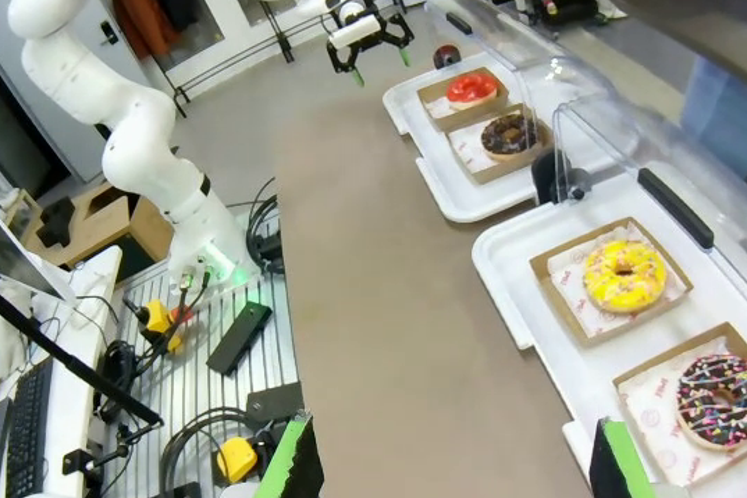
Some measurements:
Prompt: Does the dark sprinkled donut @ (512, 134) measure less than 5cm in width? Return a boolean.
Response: false

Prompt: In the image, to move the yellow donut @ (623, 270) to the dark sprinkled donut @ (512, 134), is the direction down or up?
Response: up

